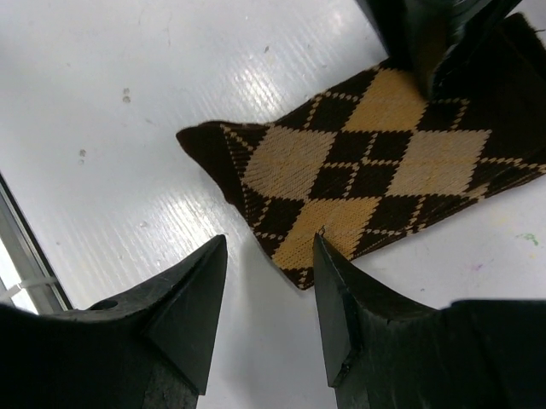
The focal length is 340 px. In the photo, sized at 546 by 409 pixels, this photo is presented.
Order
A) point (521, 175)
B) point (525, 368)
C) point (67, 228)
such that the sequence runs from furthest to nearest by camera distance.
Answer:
point (67, 228), point (521, 175), point (525, 368)

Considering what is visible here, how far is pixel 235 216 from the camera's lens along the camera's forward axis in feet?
0.579

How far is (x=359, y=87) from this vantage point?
16.6 cm

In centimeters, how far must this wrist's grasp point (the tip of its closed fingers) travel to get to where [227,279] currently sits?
3.8

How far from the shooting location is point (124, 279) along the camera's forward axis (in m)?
0.176

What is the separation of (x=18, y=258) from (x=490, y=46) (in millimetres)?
263

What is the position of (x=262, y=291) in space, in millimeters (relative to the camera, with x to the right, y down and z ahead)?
(-9, 45, 170)

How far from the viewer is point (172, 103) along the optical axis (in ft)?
0.615

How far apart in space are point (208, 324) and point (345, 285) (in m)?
0.053

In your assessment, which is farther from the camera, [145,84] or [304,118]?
[145,84]

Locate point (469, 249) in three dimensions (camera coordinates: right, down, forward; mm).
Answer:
(95, 23, 167)

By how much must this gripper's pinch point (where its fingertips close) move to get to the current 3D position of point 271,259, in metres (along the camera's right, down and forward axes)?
(0.001, 0.011, 0.023)

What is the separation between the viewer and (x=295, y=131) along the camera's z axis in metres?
0.168

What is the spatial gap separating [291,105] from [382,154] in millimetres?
56

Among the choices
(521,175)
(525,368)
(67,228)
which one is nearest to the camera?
(525,368)

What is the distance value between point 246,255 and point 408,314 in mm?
116

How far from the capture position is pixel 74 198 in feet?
0.603

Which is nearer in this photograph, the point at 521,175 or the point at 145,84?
the point at 521,175

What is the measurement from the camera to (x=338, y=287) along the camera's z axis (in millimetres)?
88

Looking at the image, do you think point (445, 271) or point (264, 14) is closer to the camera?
point (445, 271)

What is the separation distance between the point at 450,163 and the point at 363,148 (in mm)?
41

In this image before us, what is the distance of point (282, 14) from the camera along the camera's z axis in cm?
19.0

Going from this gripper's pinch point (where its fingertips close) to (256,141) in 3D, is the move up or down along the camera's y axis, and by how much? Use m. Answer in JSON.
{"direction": "up", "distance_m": 0.049}

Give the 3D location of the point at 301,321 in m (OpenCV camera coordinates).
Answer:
(0.011, 0.059, 0.167)

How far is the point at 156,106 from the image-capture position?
0.617 feet

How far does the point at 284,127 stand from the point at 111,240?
0.361ft

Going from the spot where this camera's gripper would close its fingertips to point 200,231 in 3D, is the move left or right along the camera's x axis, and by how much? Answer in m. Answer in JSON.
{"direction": "left", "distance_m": 0.036}
